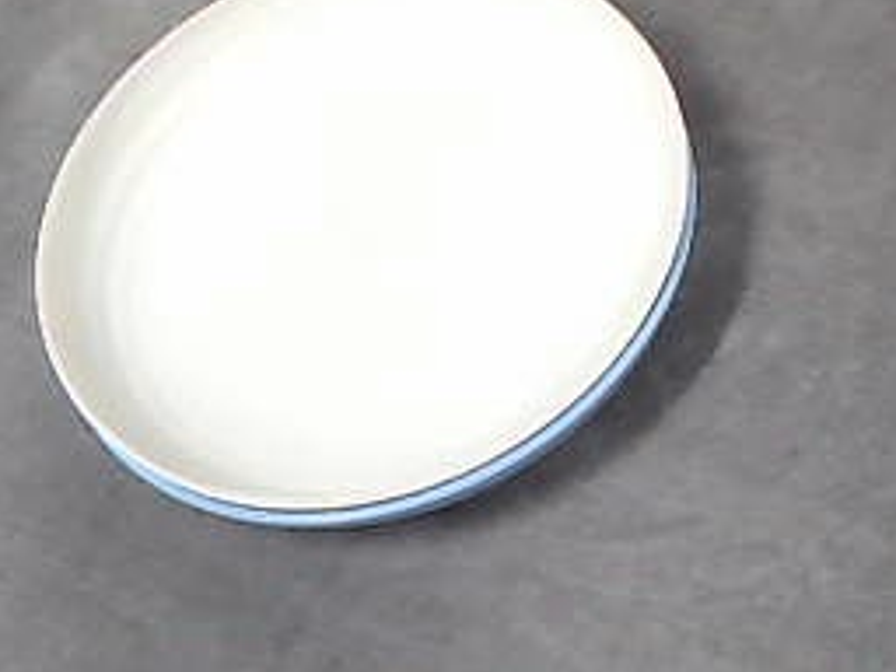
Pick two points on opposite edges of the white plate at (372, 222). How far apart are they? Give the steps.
Physical span: about 20.1 cm
Opposite edges: (64, 386), (668, 84)
Span in pixels = sqrt((668 - 64)^2 + (386 - 84)^2) = 675 px
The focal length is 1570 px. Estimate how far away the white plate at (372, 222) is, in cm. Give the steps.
Depth = focal length * physical span / span in pixels = 1570 * 20.1 / 675 = 46.8 cm
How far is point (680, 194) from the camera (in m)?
0.44
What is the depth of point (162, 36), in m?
0.59
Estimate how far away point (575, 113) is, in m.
0.48
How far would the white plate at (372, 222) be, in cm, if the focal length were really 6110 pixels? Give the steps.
Depth = focal length * physical span / span in pixels = 6110 * 20.1 / 675 = 181.9 cm
